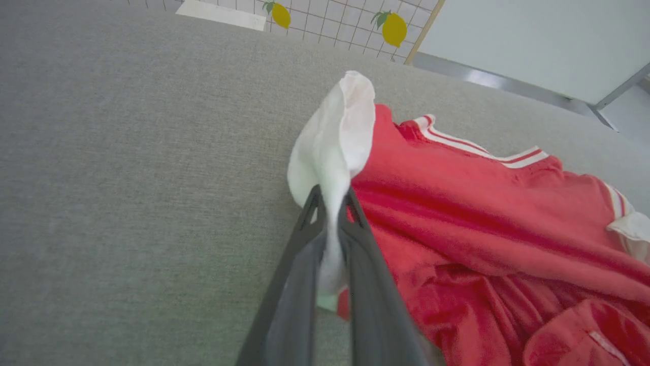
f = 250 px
From the camera, how far is point 582,109?
A: 125.2 cm B: 223.2 cm
=> A
How far apart are point 93,240 and point 518,324 in real space, point to point?
A: 23.0 cm B: 55.4 cm C: 35.7 cm D: 86.1 cm
=> A
Let me know the depth of point 93,240.
A: 11.9 cm B: 21.8 cm
=> A
Is point 141,131 less than 40 cm away from where the picture was taken?
A: Yes B: No
=> A
Point 222,13 from point 141,131, distance?
A: 203.8 cm B: 356.4 cm C: 116.5 cm D: 66.6 cm
=> D
Verify: point 222,13 has smaller depth from the camera than point 150,307.
A: Yes B: No
=> B
What's the range from the camera to point 518,324?
A: 59.1 cm B: 28.0 cm C: 13.2 cm D: 6.3 cm
=> C
